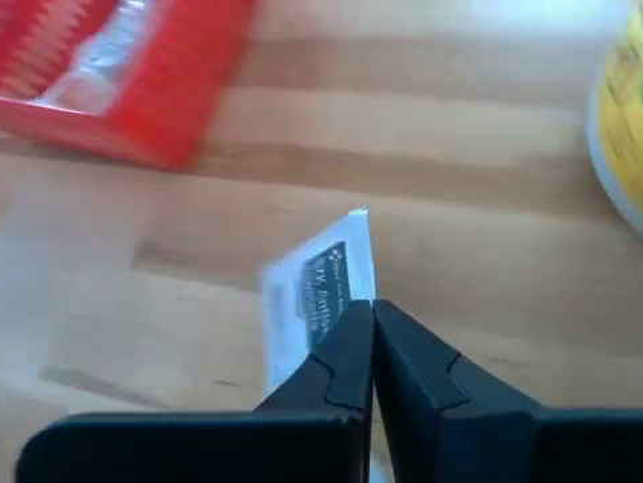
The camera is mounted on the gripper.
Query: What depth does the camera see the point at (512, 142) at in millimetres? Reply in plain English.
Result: Seen from the camera, the point at (512, 142) lies at a depth of 176 mm.
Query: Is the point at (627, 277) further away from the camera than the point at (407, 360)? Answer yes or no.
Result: yes
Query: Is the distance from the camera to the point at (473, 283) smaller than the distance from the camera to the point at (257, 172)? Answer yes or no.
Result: yes
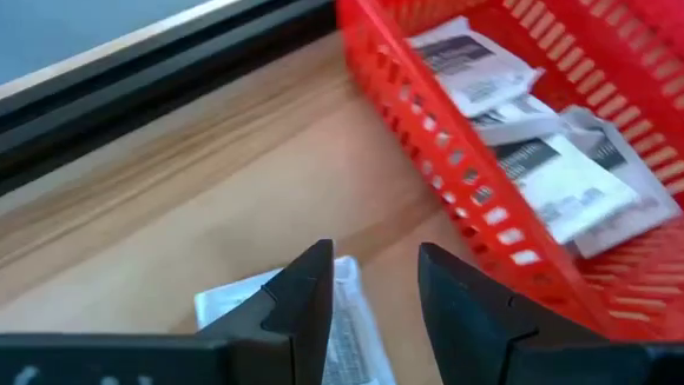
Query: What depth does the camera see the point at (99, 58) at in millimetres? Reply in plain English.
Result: Seen from the camera, the point at (99, 58) lies at a depth of 139 mm.
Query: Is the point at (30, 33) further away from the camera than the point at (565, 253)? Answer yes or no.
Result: yes
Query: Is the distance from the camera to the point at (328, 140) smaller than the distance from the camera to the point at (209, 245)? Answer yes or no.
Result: no
